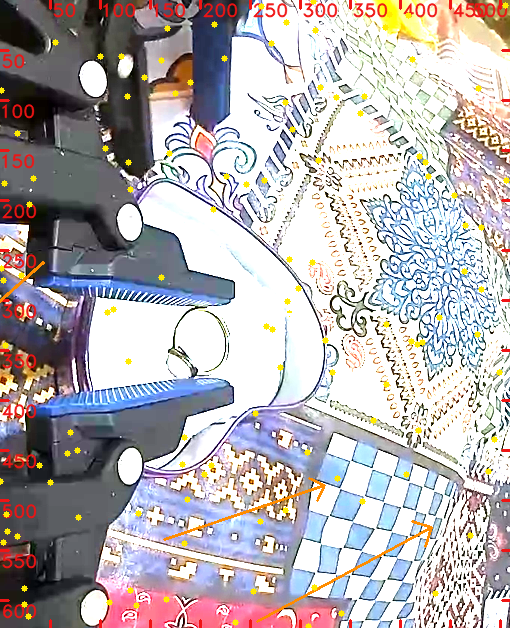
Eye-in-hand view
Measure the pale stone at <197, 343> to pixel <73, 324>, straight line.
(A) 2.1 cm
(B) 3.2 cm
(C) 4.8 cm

(C) 4.8 cm

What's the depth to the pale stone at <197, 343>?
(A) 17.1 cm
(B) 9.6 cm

(A) 17.1 cm

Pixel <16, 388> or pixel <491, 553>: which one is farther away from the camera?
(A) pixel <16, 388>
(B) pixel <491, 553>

(B) pixel <491, 553>

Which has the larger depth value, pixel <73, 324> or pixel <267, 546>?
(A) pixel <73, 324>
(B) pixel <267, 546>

(B) pixel <267, 546>

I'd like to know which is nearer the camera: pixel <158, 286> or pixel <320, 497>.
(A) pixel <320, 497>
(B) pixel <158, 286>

(B) pixel <158, 286>

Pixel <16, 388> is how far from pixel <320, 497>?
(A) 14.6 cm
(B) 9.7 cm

(A) 14.6 cm

